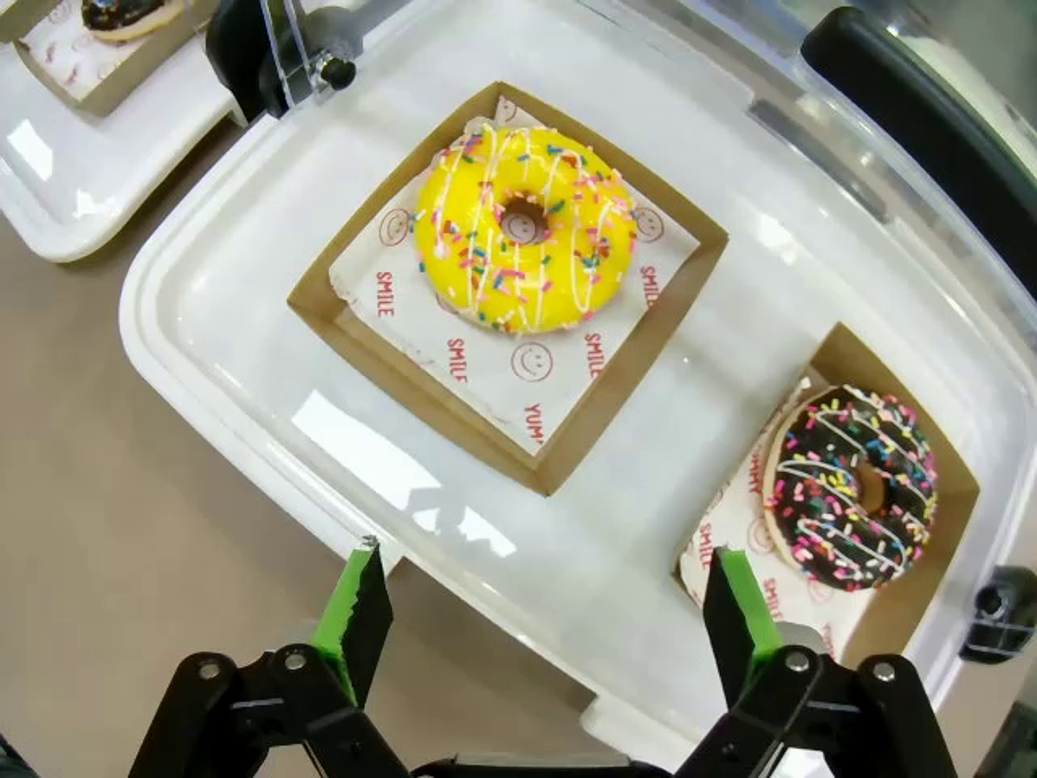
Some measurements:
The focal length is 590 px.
Query: Tell me how wide the yellow sprinkled donut is.
Result: 91 millimetres
Query: Planning a pinch grasp on the cardboard tray at pixel (545, 469): how wide is it?
Result: 135 millimetres
Query: Guess how far the cardboard tray at pixel (545, 469) is from the lens.
Result: 234 millimetres
Query: What's the camera depth reading for the paper box at pixel (862, 624)?
Result: 248 millimetres
